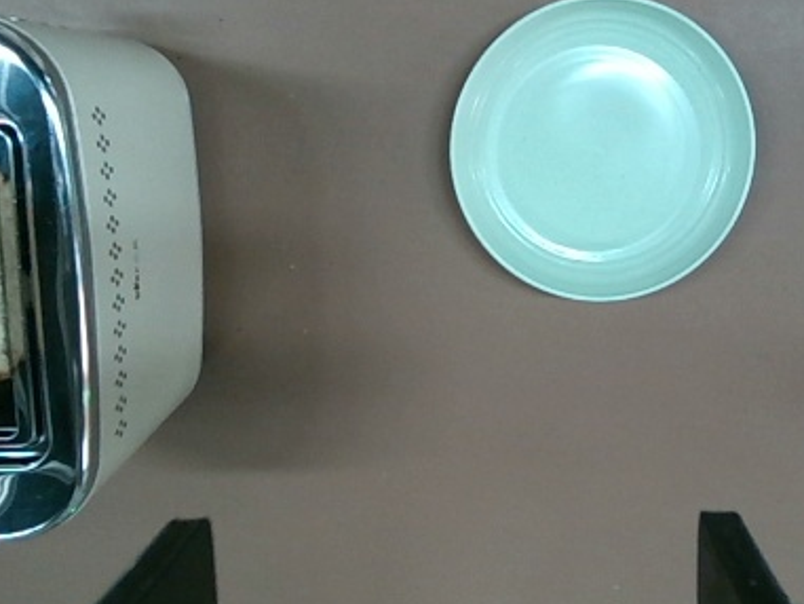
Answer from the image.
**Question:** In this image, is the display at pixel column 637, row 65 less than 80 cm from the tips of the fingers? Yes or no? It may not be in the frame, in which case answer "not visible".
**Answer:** not visible

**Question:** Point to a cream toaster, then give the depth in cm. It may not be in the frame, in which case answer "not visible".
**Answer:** column 129, row 239, 41.9 cm

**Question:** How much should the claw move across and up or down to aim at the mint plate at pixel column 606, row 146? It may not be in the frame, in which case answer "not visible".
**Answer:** right 7.2 cm; up 8.0 cm

